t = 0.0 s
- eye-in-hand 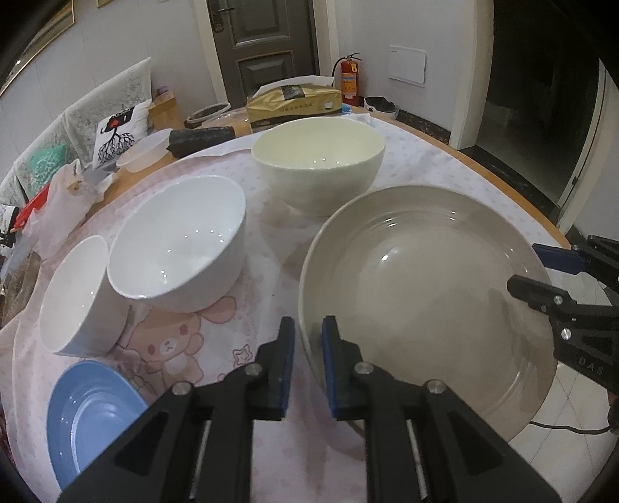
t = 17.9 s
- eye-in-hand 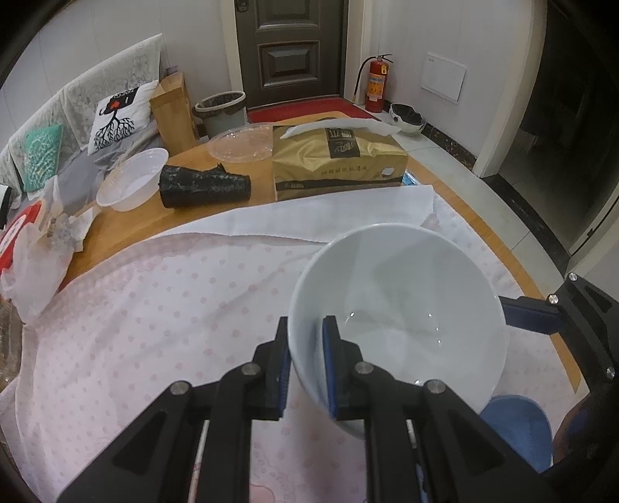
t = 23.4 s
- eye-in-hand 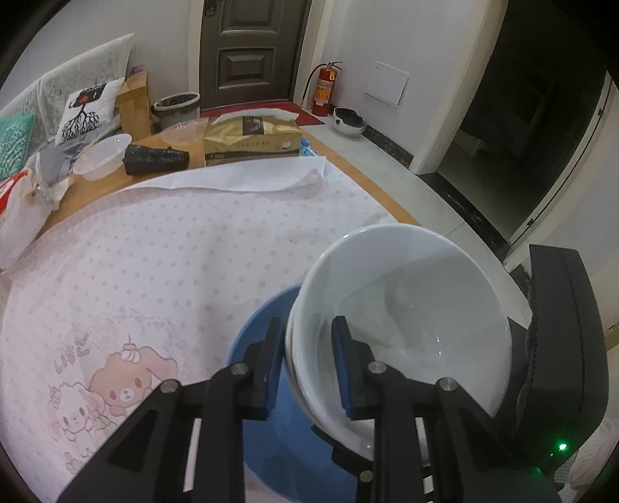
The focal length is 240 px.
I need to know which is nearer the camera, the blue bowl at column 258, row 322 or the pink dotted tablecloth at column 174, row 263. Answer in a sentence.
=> Out of the blue bowl at column 258, row 322 and the pink dotted tablecloth at column 174, row 263, closest to the camera is the blue bowl.
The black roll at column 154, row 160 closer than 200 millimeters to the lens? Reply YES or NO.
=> NO
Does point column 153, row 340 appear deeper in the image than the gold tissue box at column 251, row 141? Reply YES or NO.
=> NO
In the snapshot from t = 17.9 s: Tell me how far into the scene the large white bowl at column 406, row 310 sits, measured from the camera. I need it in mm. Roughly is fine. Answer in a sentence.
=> The range from the camera to the large white bowl at column 406, row 310 is 151 millimeters.
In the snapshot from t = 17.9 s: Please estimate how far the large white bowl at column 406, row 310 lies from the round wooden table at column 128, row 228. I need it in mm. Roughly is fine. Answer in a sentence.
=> Going straight from the large white bowl at column 406, row 310 to the round wooden table at column 128, row 228 covers 354 millimeters.
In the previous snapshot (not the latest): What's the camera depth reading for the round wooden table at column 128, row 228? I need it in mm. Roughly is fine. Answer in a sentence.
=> From where the picture was taken, the round wooden table at column 128, row 228 is about 265 millimeters away.
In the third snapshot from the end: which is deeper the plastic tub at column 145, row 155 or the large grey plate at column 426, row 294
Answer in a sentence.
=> Ranking the plastic tub at column 145, row 155 and the large grey plate at column 426, row 294 by depth, the farther comes out as the plastic tub.
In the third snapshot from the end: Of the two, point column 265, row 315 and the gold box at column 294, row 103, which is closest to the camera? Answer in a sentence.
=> When point column 265, row 315 and the gold box at column 294, row 103 are compared by distance to the camera, the closer is point column 265, row 315.
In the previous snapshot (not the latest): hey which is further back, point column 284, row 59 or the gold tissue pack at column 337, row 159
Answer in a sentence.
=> Measured from the camera, the farther of point column 284, row 59 and the gold tissue pack at column 337, row 159 is point column 284, row 59.
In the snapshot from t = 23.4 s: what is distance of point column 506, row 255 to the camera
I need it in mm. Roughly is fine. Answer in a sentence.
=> Point column 506, row 255 lies at roughly 1115 millimeters from the camera.
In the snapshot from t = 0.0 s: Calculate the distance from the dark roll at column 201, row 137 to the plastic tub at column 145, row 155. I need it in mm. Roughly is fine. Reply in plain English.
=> Straight-line distance, the dark roll at column 201, row 137 to the plastic tub at column 145, row 155: 128 millimeters.
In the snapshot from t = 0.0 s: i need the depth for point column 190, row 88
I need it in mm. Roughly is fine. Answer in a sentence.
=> Seen from the camera, point column 190, row 88 lies at a depth of 1129 millimeters.
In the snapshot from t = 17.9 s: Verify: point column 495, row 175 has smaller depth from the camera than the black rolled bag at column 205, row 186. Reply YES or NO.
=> NO
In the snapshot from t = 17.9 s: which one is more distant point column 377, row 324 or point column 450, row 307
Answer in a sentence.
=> Measured from the camera, the farther of point column 377, row 324 and point column 450, row 307 is point column 377, row 324.
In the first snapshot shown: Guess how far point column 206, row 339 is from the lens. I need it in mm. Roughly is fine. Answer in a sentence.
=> The z-distance from the camera to point column 206, row 339 is 157 millimeters.
